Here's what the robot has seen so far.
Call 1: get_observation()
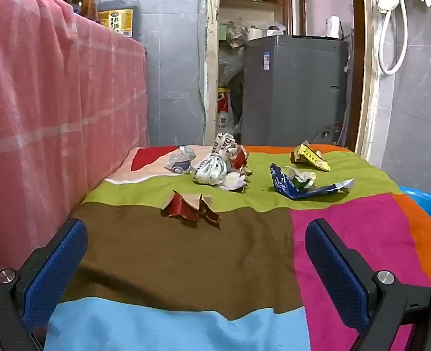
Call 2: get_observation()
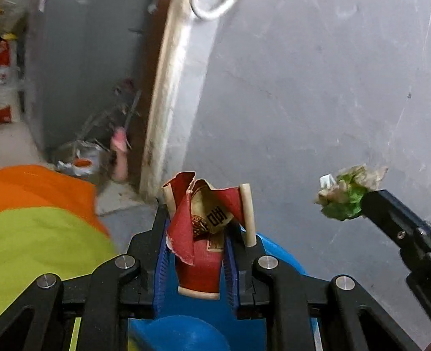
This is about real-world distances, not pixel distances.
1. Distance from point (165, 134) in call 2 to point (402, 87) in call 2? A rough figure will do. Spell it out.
seventy-three centimetres
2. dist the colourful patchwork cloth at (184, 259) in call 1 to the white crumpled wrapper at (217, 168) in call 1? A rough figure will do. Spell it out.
eighteen centimetres
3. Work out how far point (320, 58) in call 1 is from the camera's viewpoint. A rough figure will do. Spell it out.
one hundred twenty-three centimetres
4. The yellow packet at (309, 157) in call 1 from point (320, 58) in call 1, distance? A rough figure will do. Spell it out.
one hundred seven centimetres
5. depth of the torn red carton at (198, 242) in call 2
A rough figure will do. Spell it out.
ten centimetres
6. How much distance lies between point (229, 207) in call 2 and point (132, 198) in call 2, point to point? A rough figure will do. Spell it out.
ninety-eight centimetres
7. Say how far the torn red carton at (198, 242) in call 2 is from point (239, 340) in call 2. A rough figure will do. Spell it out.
forty-eight centimetres
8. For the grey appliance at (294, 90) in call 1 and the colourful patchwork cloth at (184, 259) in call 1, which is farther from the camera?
the grey appliance
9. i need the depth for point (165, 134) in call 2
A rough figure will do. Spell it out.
eighty-seven centimetres
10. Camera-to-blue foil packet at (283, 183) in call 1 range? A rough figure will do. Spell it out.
thirty-seven centimetres
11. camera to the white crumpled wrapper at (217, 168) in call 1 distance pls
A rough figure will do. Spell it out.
thirty-eight centimetres
